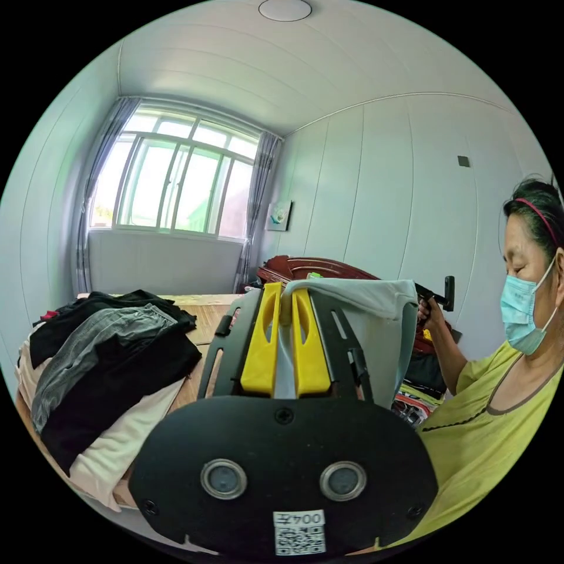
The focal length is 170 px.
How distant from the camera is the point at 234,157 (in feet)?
8.548

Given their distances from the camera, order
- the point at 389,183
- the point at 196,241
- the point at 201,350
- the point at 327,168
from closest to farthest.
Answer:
1. the point at 201,350
2. the point at 389,183
3. the point at 327,168
4. the point at 196,241

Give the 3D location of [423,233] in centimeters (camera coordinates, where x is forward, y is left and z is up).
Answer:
(116.5, -129.8, 49.7)

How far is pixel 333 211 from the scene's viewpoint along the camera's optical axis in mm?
1954

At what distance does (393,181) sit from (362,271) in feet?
3.454

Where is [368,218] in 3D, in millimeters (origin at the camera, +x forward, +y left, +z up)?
(1598, -928, 757)

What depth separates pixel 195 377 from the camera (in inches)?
32.78

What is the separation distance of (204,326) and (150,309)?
1.757 feet

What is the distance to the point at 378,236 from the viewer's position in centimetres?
151.7

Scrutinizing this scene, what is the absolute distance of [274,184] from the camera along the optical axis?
302.1 cm

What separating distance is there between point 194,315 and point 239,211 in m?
2.321

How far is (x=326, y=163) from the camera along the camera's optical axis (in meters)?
1.989

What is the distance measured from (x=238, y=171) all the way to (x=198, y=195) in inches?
37.33

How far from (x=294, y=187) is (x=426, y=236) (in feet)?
7.137

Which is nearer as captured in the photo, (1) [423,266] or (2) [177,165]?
(1) [423,266]

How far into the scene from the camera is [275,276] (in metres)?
2.578

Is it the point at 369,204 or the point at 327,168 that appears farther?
the point at 327,168

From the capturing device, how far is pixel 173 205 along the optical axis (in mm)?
2300

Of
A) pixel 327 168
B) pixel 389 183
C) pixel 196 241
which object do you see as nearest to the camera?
pixel 389 183

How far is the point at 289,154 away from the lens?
2.628 meters

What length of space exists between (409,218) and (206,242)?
3.032 meters

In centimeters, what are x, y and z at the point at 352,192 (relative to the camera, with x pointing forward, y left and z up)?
(172.2, -82.9, 113.9)

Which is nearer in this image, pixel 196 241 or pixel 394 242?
pixel 394 242
